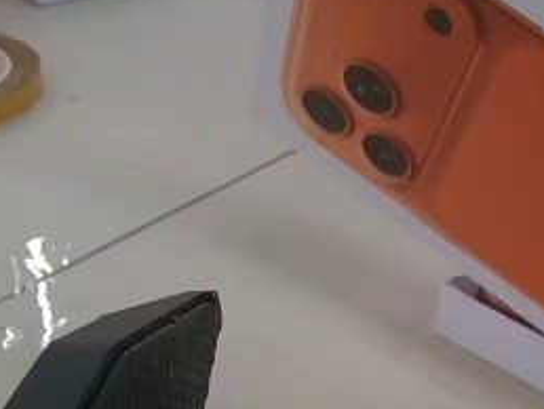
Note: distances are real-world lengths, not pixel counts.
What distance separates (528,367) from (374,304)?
6.1cm

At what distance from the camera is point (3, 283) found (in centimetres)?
30.8

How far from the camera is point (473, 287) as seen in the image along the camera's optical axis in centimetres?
26.9

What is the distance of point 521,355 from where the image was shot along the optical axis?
257 mm

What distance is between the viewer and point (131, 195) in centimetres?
35.4

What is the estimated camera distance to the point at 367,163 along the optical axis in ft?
0.73

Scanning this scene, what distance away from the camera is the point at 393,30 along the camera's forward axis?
7.51 inches

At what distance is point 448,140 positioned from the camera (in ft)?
0.66

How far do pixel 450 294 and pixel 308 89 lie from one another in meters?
0.09

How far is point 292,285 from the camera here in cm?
30.4

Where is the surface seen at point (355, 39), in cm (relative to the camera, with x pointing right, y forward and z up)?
(2.0, 20.0, 3.9)

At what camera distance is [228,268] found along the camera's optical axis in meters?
0.31

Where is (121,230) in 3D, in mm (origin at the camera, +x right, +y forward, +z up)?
(-56, 333, -11)

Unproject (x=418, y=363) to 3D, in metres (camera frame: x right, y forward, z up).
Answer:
(0.048, 0.270, -0.053)
